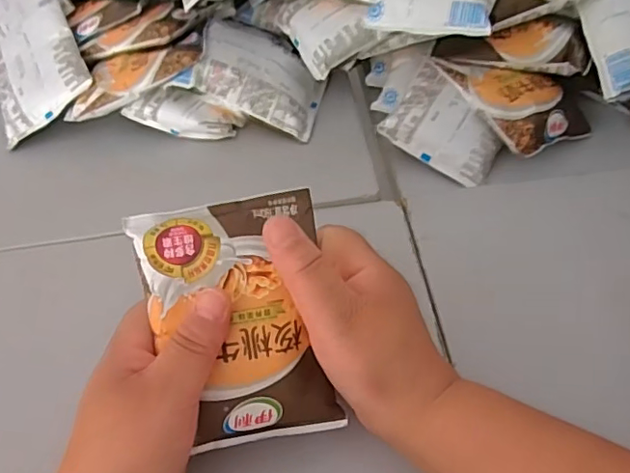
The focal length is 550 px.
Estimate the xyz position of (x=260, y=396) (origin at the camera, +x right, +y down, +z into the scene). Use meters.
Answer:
(-0.028, 0.084, 0.283)

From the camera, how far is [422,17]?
430 mm

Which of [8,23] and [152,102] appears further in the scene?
[8,23]

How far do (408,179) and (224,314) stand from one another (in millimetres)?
226

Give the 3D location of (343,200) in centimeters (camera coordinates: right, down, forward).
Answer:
(2.3, -2.6, 42.6)

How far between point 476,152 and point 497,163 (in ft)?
0.074

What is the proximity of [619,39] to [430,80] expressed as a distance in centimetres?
14.1

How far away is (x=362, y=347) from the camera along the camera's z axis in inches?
10.17

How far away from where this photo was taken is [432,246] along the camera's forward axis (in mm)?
401

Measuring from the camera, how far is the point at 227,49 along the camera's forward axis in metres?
0.480

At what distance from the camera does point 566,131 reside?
17.95 inches

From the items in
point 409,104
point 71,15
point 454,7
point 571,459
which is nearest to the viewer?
point 571,459

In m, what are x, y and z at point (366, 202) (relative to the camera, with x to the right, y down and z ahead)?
(0.040, -0.025, 0.427)

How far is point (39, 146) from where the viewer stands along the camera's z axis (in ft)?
1.658

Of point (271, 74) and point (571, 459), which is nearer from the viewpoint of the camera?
point (571, 459)

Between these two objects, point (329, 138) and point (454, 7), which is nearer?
point (454, 7)

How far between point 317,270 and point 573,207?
0.833 ft

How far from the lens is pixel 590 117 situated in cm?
47.7

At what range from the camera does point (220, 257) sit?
28.9 centimetres

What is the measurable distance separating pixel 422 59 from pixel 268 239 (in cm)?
28.7

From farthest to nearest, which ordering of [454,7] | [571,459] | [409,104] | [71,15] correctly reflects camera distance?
1. [71,15]
2. [409,104]
3. [454,7]
4. [571,459]

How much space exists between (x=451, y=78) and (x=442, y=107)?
2.7 cm

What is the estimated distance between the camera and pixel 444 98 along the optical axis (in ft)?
1.493
